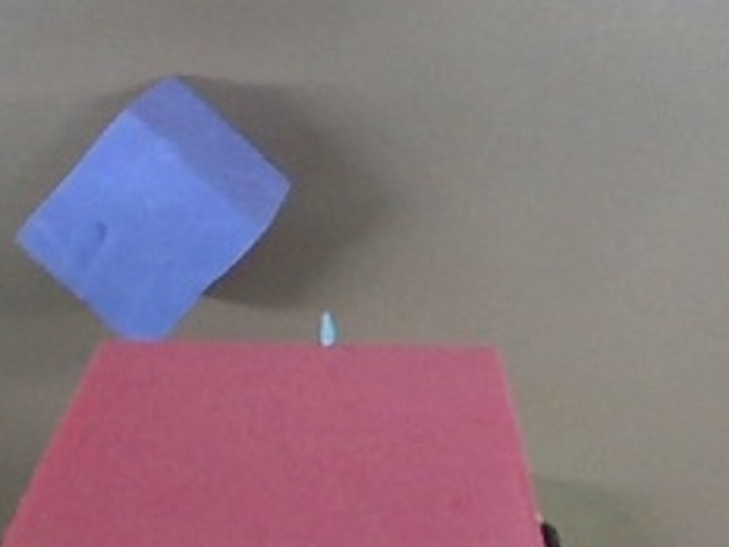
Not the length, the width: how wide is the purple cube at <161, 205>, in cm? Approx. 7.4 cm
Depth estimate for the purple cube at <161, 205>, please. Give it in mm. Approx. 382 mm
